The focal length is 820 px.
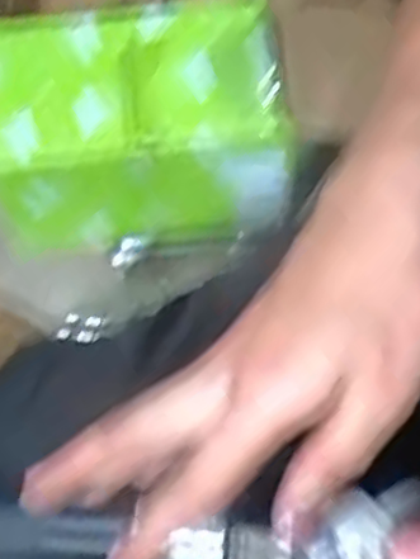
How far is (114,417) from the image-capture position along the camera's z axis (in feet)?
0.979

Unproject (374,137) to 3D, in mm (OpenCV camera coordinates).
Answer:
(63, -54, 318)

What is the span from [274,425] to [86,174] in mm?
557

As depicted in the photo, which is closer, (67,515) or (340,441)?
(340,441)

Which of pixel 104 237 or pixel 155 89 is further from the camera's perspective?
pixel 104 237

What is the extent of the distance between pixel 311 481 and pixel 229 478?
0.027m

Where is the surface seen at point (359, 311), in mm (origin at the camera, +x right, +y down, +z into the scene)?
(48, 10, 264)

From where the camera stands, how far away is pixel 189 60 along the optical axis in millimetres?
779

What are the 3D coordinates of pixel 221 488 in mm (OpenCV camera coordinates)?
(4, 69, 268)

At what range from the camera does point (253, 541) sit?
295 millimetres

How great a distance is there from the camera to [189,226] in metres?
0.871

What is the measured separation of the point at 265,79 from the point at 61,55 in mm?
198

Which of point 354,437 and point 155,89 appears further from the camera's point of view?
point 155,89

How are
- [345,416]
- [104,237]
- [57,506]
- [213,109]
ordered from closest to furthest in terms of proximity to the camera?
1. [345,416]
2. [57,506]
3. [213,109]
4. [104,237]

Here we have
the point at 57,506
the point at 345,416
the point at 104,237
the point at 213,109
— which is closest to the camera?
the point at 345,416

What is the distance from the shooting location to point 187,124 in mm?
767

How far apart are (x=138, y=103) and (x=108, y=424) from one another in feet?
1.662

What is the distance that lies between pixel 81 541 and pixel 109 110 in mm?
528

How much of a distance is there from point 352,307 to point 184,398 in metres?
0.066

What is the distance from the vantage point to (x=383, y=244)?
27.6 centimetres

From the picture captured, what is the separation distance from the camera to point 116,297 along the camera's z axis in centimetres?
89.1

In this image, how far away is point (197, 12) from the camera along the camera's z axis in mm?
829

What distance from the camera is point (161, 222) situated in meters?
0.862
